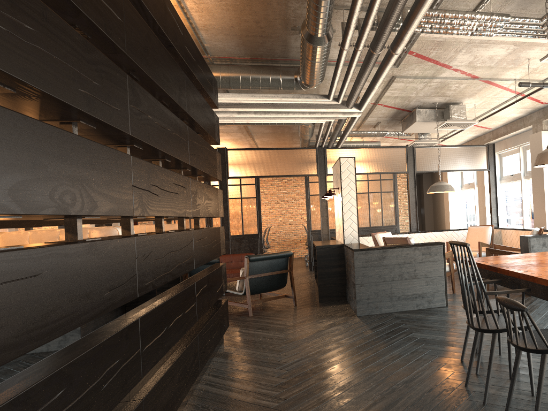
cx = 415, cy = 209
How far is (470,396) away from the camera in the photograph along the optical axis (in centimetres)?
296

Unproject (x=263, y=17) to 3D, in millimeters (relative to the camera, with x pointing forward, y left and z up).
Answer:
(4081, 1396, 1765)

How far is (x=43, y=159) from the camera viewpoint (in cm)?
137

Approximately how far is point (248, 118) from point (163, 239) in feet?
13.7

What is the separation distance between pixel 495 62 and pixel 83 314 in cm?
519

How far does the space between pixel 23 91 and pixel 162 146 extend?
4.25ft

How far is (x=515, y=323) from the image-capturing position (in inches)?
98.1

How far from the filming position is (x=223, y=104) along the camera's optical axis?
564 cm

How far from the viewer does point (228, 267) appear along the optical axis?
830 centimetres

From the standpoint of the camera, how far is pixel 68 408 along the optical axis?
144 cm

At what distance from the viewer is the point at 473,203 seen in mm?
13369

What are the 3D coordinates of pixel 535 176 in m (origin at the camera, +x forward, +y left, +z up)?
(8.90, -2.41, 0.66)

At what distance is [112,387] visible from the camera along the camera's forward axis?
5.84ft

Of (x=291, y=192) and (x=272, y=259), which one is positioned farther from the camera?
(x=291, y=192)

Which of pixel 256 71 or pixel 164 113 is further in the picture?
pixel 256 71

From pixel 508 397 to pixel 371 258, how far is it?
122 inches

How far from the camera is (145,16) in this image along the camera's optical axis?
2574mm

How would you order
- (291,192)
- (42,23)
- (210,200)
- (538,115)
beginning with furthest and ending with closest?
(291,192) > (538,115) > (210,200) > (42,23)

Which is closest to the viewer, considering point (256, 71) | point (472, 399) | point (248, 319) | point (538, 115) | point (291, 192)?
point (472, 399)

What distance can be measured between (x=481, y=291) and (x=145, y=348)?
2.08m

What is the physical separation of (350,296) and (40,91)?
4.95 meters

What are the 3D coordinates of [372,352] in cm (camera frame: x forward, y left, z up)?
(401, 38, -128)

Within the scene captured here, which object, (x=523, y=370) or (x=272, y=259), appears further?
(x=272, y=259)
